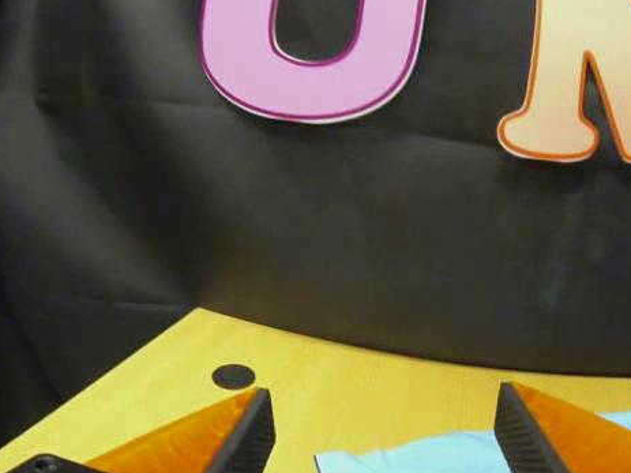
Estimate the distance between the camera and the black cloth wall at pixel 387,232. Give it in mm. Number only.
478
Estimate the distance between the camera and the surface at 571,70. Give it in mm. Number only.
358
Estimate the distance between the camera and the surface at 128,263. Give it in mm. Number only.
590
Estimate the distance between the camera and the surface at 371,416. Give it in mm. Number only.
420
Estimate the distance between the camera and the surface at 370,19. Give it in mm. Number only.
398
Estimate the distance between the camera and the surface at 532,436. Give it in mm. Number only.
101
